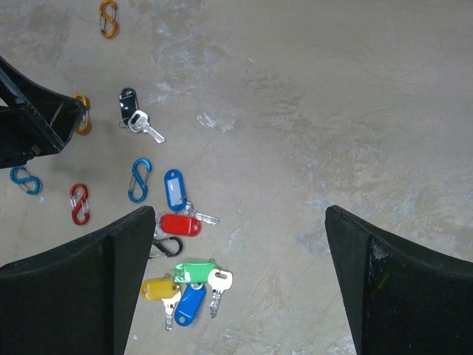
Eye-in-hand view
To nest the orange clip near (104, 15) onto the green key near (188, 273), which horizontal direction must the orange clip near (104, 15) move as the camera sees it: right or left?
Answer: Right.
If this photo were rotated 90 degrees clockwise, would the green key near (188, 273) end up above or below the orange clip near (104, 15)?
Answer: Below.
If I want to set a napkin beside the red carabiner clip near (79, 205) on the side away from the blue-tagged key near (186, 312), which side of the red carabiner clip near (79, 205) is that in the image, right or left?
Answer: Left.
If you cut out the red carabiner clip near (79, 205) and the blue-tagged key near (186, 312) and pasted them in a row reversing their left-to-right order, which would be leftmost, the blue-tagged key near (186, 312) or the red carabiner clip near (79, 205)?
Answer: The blue-tagged key.
